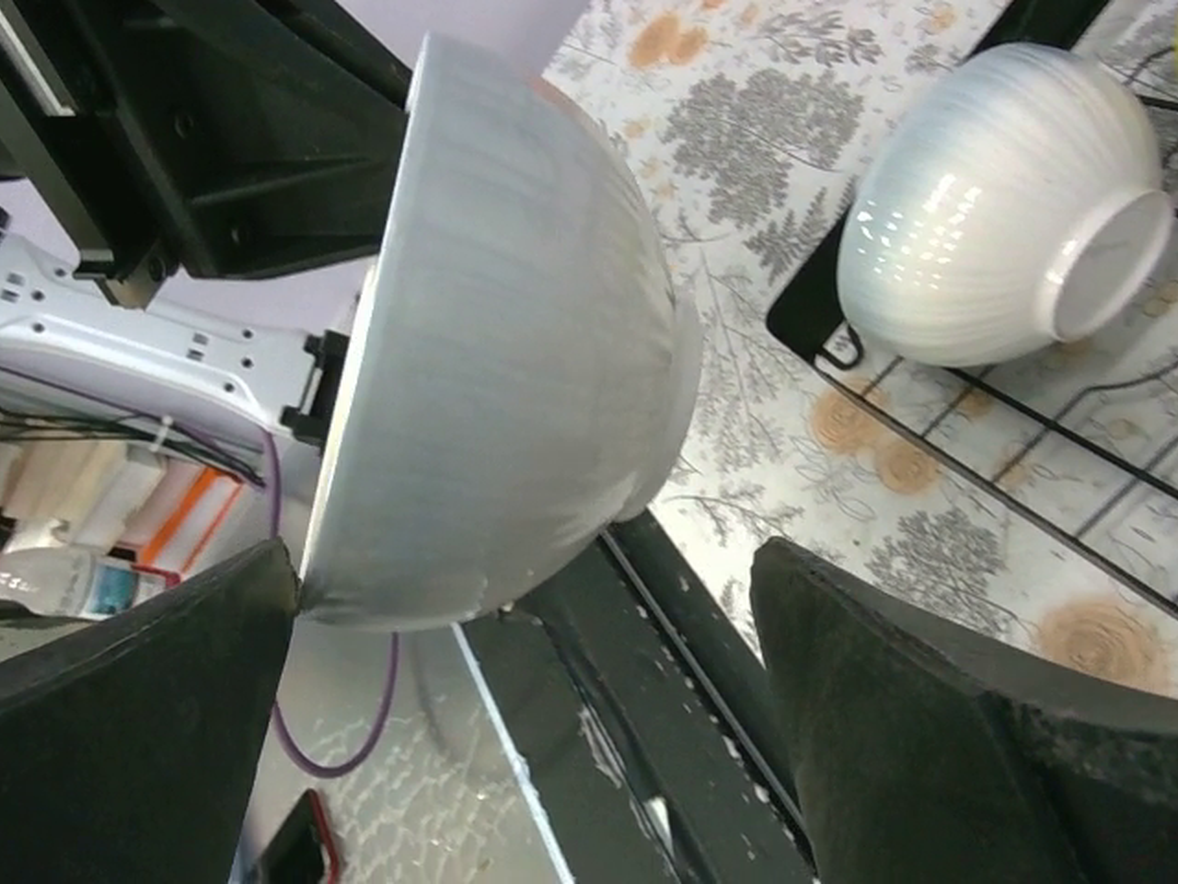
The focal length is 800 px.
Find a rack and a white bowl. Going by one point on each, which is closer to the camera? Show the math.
Rack: pixel (1140, 452), depth: about 30.1 cm
White bowl: pixel (1009, 225), depth: about 25.6 cm
Comparison: 25.6 < 30.1
Closer to the camera: white bowl
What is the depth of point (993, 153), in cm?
25.4
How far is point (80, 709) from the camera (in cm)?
7.7
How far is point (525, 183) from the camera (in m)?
0.118
